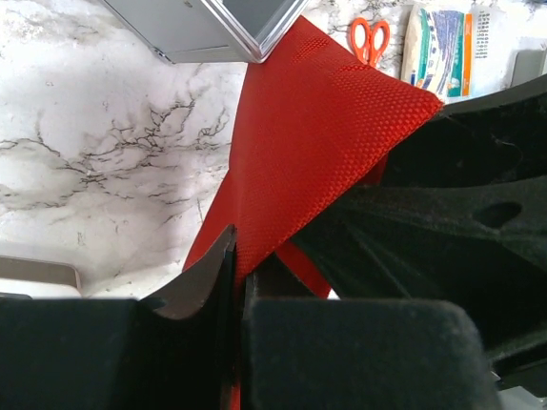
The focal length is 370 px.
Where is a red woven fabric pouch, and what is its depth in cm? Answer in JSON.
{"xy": [315, 134], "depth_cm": 10.4}
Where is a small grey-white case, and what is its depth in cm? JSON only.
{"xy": [20, 272], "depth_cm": 21.0}
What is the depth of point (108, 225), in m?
0.24
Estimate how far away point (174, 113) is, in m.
0.25
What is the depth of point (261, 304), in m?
0.03
